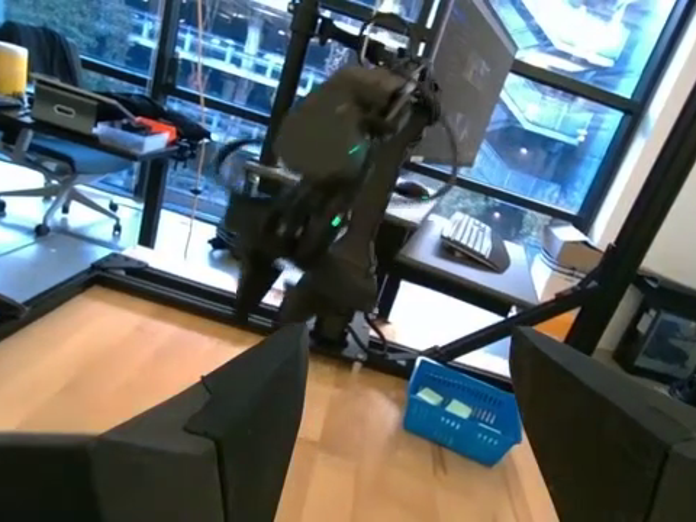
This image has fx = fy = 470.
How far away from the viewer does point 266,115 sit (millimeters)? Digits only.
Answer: 3406
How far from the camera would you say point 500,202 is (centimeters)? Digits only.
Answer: 341.0
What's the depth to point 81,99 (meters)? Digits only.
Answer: 1.787
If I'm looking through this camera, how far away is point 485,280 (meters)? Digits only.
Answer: 1.095
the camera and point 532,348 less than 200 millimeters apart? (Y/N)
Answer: Y
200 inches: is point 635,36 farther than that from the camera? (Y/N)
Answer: N
